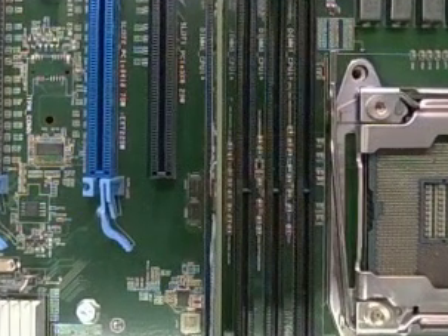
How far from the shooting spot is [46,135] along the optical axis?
20.0cm

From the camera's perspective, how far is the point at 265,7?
0.657 feet

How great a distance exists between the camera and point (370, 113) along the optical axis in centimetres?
19.6

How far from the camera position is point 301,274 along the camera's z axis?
0.200 metres

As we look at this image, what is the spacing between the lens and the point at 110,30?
193mm

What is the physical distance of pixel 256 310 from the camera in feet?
0.654

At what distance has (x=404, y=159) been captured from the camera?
0.199 m

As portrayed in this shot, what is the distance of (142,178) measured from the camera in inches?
7.88

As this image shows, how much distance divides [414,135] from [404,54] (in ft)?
0.096

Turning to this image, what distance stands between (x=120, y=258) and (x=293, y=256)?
0.194 ft

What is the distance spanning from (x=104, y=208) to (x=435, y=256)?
0.112 metres

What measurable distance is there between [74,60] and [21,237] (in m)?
0.064

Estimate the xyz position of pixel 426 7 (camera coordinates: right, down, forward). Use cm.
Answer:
(6.7, -5.3, 19.5)

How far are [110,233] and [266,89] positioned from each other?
71mm

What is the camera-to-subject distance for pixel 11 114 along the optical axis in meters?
0.200

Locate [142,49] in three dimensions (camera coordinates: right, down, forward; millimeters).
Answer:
(-28, -41, 200)

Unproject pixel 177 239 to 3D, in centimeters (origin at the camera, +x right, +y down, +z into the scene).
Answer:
(-1.6, 2.4, 20.0)

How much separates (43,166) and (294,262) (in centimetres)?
9.3
